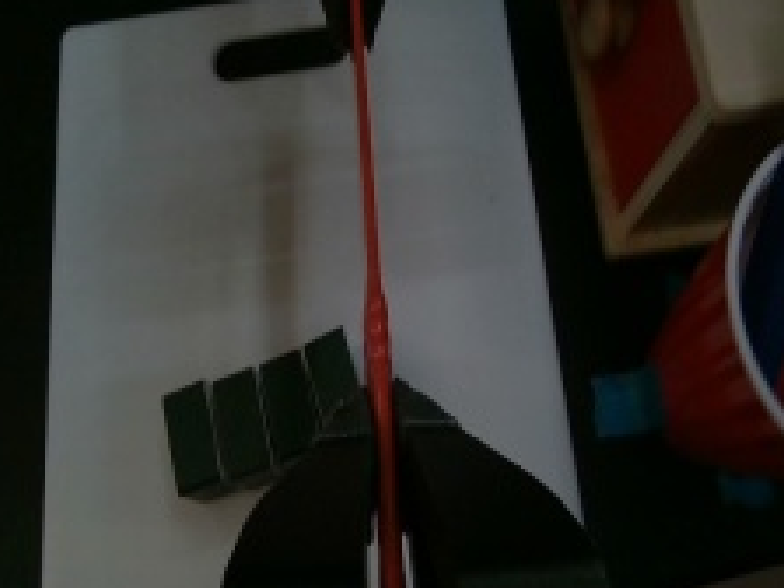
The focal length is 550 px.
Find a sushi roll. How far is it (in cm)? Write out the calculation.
Location: (271, 414)
Edge pixels: (263, 413), (314, 403)
Apparent size = sqrt((314 - 263)**2 + (413 - 403)**2) = 52 px
True size ~ 2.5 cm
Distance = focal length * true size / apparent size = 550 * 2.5 / 52 = 26.4 cm
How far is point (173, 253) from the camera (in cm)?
32.6
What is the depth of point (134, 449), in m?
0.302
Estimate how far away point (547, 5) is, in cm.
34.2
